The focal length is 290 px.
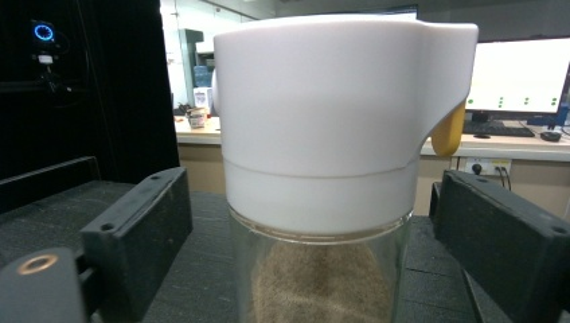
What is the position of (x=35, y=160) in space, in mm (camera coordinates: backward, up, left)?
(-1068, 2, 920)

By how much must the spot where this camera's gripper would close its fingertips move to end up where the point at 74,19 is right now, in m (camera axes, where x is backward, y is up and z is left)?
(-0.968, 0.535, 0.794)

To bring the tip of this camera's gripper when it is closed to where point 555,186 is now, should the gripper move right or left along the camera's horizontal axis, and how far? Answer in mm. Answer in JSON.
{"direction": "right", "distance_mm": 1087}

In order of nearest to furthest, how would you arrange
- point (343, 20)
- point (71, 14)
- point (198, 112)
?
point (343, 20) → point (71, 14) → point (198, 112)

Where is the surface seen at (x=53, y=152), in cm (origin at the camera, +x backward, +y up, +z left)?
(-111.7, 3.3, 89.4)

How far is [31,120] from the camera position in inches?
41.38

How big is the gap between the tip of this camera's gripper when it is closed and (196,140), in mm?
1614

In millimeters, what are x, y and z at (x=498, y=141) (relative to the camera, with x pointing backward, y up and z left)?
(-1225, 82, -899)

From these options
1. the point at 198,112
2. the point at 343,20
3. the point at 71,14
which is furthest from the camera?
the point at 198,112

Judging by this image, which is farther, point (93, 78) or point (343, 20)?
point (93, 78)

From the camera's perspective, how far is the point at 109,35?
1.17 m

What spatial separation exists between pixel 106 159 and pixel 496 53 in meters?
1.84

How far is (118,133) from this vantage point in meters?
1.28

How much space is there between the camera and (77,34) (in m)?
1.10

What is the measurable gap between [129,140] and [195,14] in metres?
3.16

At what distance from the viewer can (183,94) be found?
3.77 meters

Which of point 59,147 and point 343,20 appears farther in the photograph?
point 59,147

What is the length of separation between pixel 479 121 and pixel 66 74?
1874 millimetres

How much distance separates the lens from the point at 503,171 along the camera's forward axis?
121.6 cm

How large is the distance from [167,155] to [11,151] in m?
0.54

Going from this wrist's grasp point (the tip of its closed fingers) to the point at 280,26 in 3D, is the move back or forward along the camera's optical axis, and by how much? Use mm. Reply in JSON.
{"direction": "back", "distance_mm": 42}

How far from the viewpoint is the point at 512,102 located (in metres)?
1.40

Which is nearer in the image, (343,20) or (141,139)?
(343,20)

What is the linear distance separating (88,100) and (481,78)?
70.34 inches

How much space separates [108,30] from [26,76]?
0.33 meters

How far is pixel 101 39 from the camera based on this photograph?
3.806 feet

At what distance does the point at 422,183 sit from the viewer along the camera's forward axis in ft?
4.47
